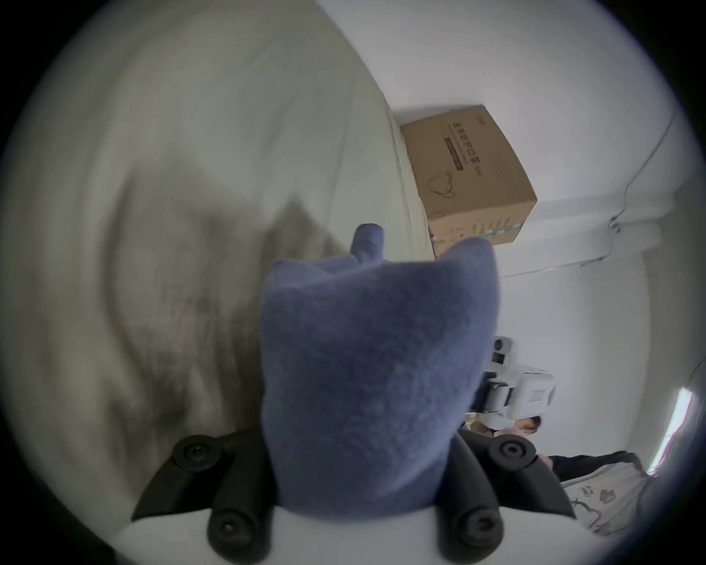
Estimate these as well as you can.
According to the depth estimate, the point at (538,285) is 4.2 ft from the camera.
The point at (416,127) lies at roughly 2.7 ft from the camera.
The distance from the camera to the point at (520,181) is 1.8 ft.
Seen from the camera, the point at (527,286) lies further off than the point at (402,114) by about 1.7 ft.
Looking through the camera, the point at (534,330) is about 4.1 ft away.
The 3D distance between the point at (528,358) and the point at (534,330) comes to 0.7 ft.
